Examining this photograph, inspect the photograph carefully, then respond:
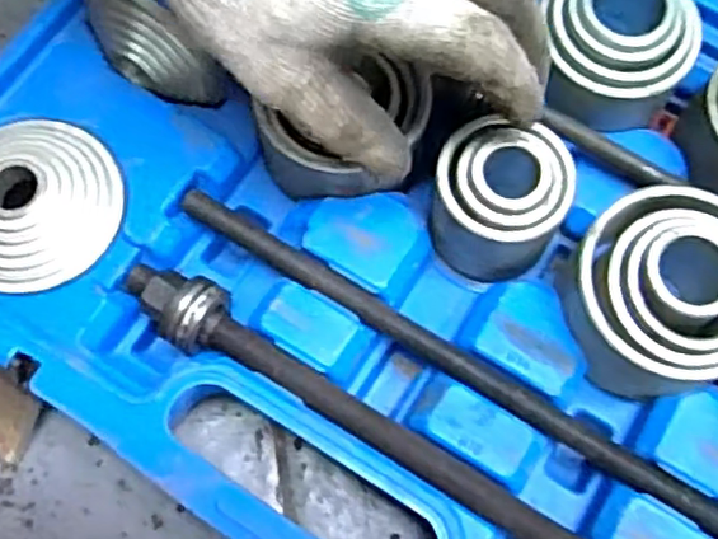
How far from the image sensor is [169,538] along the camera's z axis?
0.390 metres

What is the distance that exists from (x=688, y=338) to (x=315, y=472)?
0.606 feet

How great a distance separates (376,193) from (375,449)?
12.3 centimetres

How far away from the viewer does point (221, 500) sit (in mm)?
342

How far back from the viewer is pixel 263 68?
305 millimetres

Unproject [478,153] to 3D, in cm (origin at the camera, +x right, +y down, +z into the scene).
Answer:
(5.3, -5.2, 36.3)

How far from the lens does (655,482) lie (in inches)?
13.94

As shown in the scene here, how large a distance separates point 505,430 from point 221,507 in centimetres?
12.6

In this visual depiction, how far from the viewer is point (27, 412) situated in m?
0.405

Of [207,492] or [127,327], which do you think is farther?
[127,327]

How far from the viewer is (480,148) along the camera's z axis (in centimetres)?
36.4

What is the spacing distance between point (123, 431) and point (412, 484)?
0.125 metres

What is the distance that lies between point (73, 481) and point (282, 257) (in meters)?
0.148

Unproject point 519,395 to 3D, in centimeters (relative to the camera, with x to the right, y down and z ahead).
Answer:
(7.2, 5.7, 36.6)

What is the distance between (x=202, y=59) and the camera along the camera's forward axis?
0.406 metres

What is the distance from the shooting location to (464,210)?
36.2 centimetres

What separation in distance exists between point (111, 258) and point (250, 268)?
0.217 ft

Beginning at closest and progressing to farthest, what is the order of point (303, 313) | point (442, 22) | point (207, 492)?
1. point (442, 22)
2. point (207, 492)
3. point (303, 313)

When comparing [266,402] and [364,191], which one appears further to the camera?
[364,191]

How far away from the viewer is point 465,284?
1.339 ft

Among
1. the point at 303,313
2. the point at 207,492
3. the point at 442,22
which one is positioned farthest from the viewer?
the point at 303,313

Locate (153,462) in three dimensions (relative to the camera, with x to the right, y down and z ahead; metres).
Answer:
(-0.086, 0.080, 0.345)

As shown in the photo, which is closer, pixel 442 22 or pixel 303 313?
pixel 442 22
